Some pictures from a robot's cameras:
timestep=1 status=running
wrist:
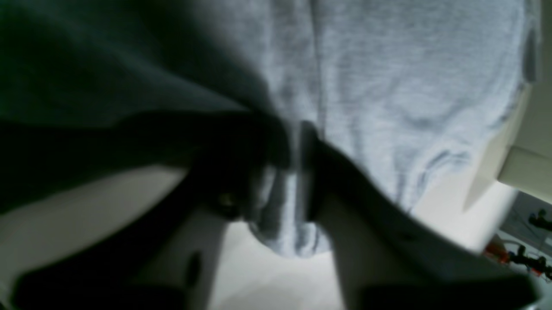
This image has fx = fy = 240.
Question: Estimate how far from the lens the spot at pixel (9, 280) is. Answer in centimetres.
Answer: 7.9 centimetres

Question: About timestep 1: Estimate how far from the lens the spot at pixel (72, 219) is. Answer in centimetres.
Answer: 8.2 centimetres

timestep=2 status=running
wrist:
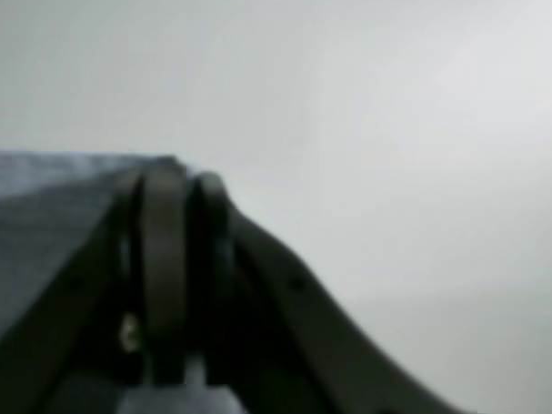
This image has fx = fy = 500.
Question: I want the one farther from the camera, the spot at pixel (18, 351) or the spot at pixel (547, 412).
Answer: The spot at pixel (547, 412)

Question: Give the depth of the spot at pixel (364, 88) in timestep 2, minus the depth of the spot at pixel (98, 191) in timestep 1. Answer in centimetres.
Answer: 7.9 centimetres

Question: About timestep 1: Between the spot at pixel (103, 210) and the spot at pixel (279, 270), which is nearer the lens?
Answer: The spot at pixel (103, 210)

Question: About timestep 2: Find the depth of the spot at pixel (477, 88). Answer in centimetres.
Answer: 16.8 centimetres

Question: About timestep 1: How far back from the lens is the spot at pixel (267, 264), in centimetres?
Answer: 14.8 centimetres

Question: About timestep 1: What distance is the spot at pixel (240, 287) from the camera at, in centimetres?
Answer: 14.6 centimetres

